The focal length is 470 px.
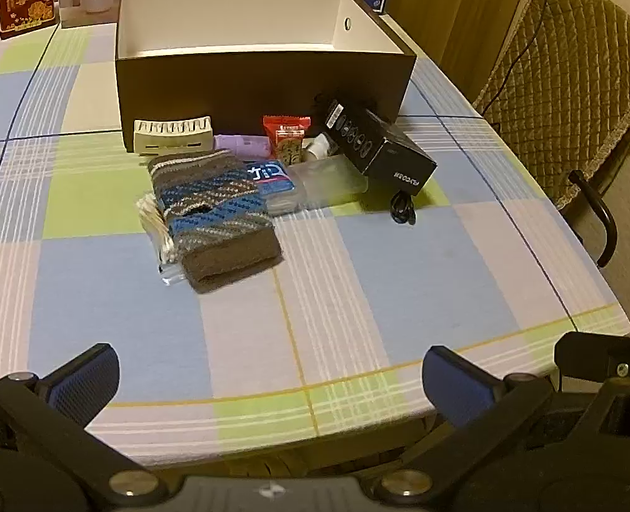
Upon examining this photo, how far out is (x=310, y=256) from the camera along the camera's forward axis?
0.44 metres

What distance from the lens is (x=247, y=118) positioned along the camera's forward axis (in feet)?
1.67

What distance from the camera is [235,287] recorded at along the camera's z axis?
1.308ft

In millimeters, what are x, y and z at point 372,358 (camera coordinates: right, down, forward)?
(48, 84, 377)

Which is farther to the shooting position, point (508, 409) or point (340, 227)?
point (340, 227)

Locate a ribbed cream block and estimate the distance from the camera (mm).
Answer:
(174,137), 459 mm

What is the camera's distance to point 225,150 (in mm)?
450

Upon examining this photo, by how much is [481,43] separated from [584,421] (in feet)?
4.19

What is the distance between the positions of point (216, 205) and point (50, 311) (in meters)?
0.17

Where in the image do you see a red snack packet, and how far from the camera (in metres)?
[285, 135], 0.473 metres

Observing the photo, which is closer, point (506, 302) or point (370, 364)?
point (370, 364)

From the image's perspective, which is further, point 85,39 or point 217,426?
point 85,39

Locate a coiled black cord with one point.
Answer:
(404, 210)

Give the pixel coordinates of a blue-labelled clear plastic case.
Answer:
(277, 184)

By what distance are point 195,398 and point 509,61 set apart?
3.613 feet

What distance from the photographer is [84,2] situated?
0.63 m

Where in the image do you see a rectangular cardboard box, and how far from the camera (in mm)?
(262, 80), 473 mm

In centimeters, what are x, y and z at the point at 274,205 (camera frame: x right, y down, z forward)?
(-3.9, -4.9, 45.1)

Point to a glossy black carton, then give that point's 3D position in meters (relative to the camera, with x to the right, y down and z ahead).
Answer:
(380, 143), at (0.063, -0.105, 0.428)

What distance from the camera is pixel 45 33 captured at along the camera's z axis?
0.63 metres

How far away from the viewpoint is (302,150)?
1.620 ft

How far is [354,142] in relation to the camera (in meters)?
0.46

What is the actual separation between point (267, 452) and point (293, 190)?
24.5cm
